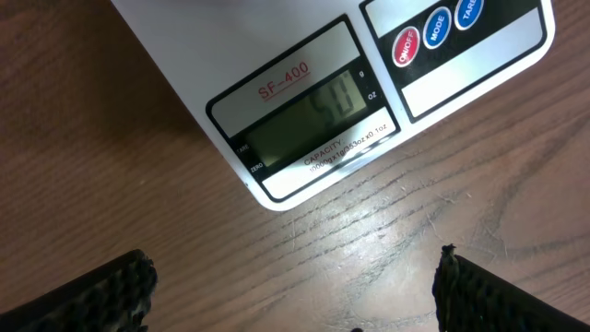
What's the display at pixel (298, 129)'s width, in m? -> Best guess: 0.021 meters.
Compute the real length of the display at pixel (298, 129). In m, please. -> It comes to about 0.052 meters.
